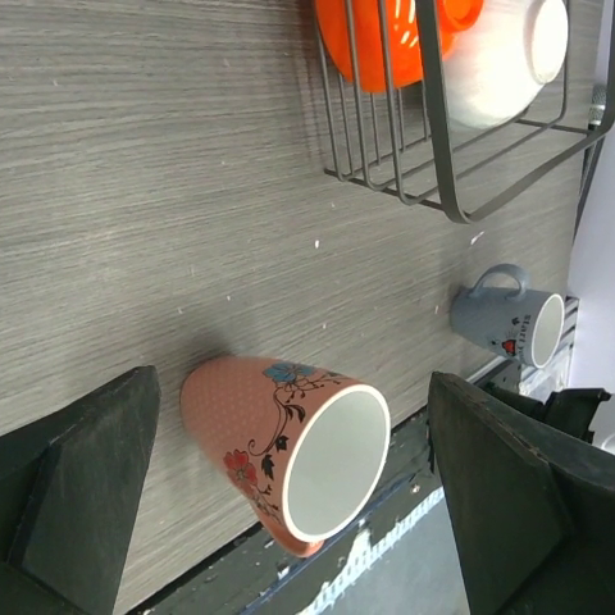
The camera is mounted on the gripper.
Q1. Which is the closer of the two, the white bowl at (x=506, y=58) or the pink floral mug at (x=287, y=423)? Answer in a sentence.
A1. Between the white bowl at (x=506, y=58) and the pink floral mug at (x=287, y=423), the one that comes first in depth is the pink floral mug.

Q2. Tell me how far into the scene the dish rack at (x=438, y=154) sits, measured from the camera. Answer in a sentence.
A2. The depth of the dish rack at (x=438, y=154) is 0.264 m.

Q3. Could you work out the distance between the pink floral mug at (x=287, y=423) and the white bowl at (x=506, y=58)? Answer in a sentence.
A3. The Euclidean distance from the pink floral mug at (x=287, y=423) to the white bowl at (x=506, y=58) measures 0.277 m.

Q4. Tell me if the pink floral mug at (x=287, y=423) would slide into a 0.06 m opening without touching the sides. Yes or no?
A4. No.

